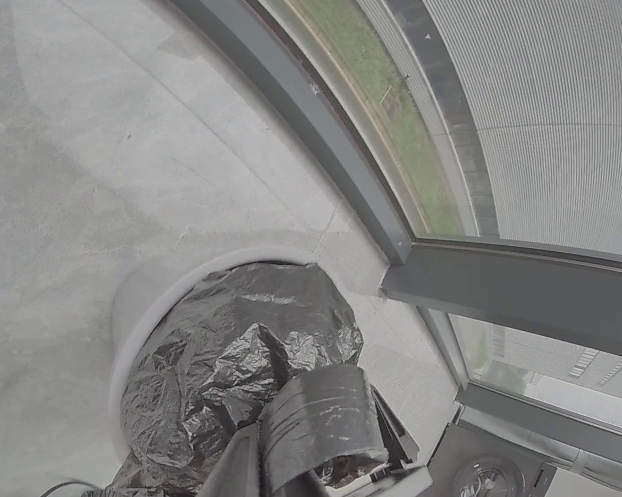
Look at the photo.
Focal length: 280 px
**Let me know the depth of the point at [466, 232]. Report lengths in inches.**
Around 25.6in

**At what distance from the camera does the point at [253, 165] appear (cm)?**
Around 45.2cm

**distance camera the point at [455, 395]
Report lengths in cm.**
Around 163.9cm

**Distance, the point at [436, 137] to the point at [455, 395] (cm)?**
Around 181.1cm

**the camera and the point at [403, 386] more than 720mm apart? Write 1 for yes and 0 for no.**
1

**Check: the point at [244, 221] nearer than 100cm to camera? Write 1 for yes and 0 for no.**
1

